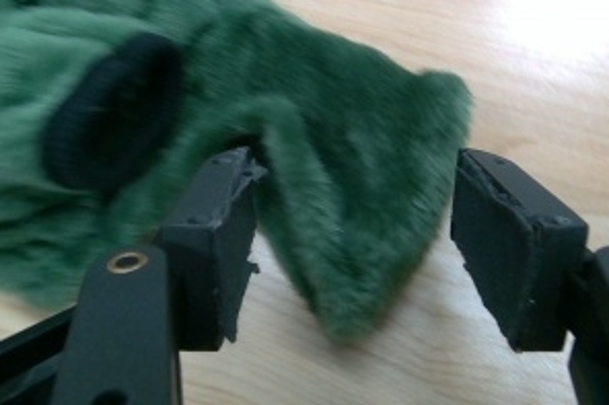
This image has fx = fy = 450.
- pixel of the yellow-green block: Not in frame
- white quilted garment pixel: Not visible
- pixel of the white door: Not in this picture
